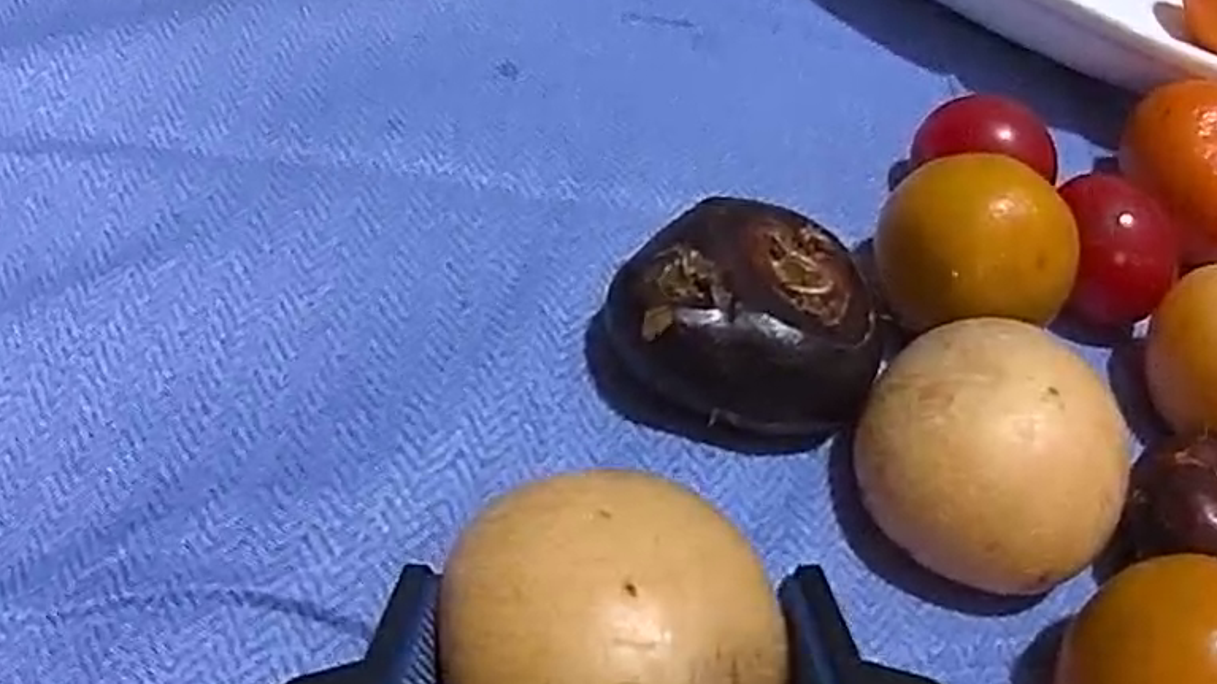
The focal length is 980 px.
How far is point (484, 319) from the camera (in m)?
0.161
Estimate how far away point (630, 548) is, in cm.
10.4
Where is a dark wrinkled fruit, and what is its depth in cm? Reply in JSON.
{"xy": [743, 315], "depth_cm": 14.5}
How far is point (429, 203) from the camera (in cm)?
17.4
